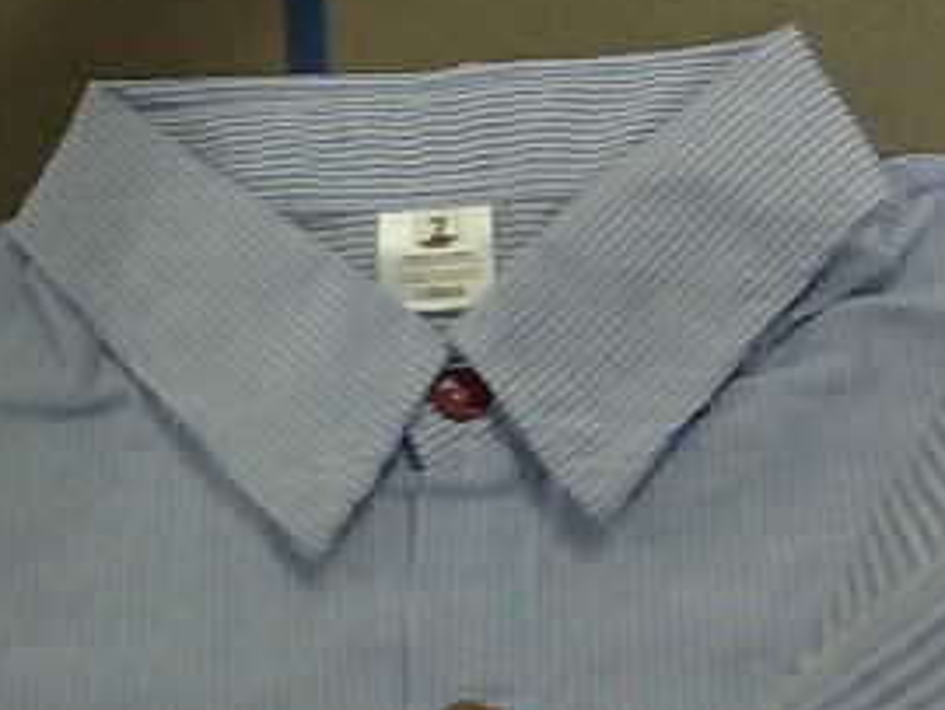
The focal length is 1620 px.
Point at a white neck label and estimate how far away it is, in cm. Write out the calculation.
Position in the image: (435, 253)
Opposite edges: (376, 260), (495, 260)
Span in the image = 495 − 376 = 119 px
True span ≈ 2.6 cm
Depth = focal length × true span / span in the image = 1620 × 2.6 / 119 = 35.4 cm
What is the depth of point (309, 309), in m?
0.350
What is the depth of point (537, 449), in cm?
32.8
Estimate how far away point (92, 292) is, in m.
0.359
